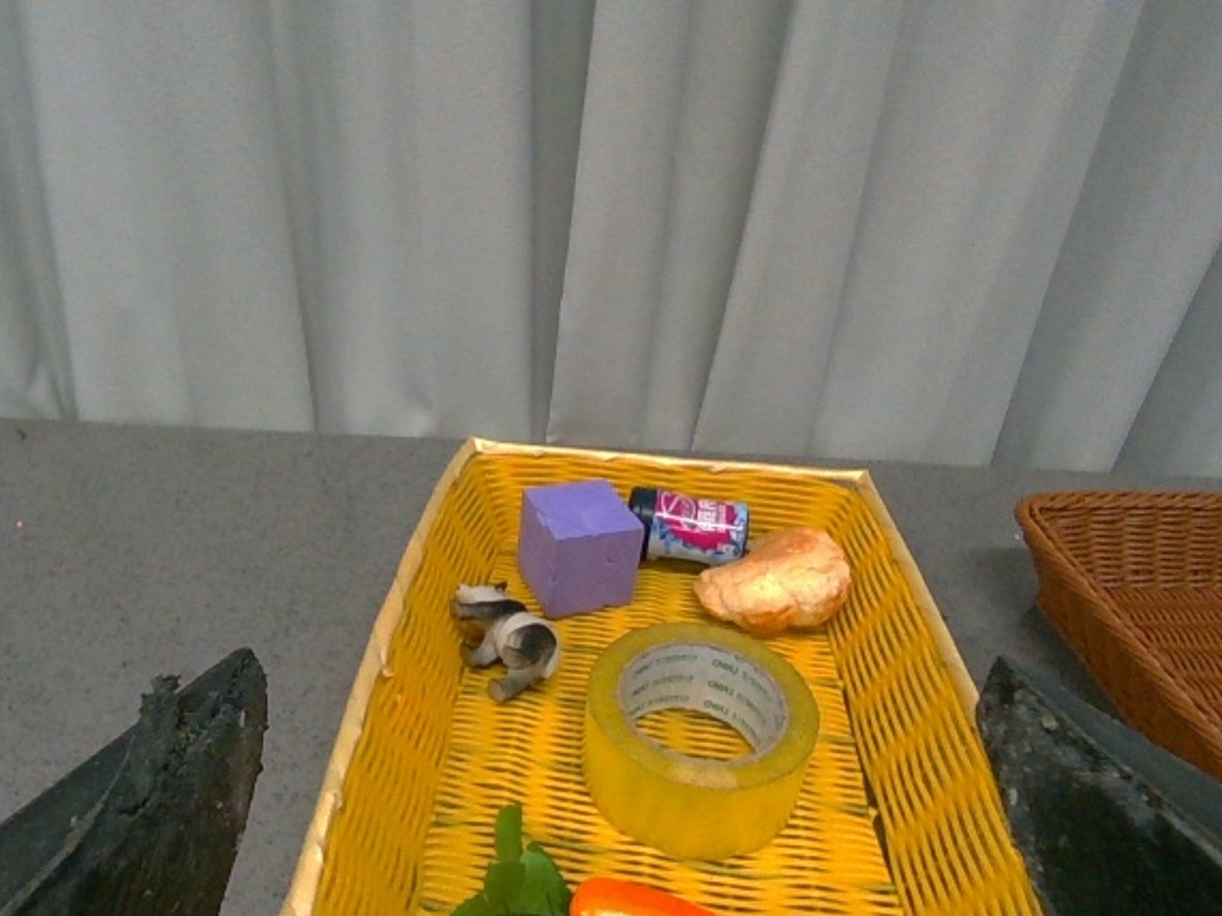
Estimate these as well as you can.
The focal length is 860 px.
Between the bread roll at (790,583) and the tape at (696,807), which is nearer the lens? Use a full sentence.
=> Measured from the camera, the closer of the tape at (696,807) and the bread roll at (790,583) is the tape.
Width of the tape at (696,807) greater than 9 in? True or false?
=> false
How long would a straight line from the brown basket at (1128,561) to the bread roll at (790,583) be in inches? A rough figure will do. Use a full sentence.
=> The vector from the brown basket at (1128,561) to the bread roll at (790,583) has a length of 11 in.
